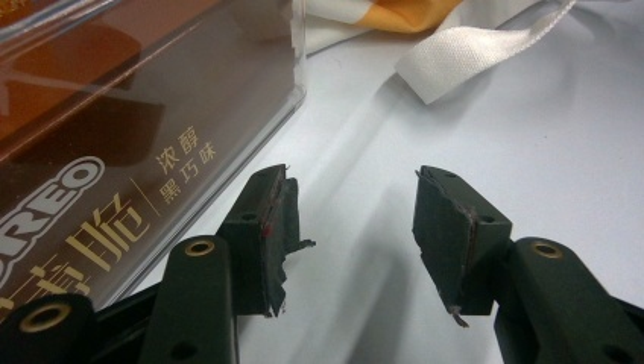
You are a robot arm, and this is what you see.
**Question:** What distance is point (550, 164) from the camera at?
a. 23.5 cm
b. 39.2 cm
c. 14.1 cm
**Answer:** c

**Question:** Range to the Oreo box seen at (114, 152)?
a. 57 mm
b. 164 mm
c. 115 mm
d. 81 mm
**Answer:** d

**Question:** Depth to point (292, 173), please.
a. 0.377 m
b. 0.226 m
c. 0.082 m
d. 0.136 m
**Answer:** d

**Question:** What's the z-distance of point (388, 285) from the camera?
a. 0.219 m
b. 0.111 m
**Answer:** b

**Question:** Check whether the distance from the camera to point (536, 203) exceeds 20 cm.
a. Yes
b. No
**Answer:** b

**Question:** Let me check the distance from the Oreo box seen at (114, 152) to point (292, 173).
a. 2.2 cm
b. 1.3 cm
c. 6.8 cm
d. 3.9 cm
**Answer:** c

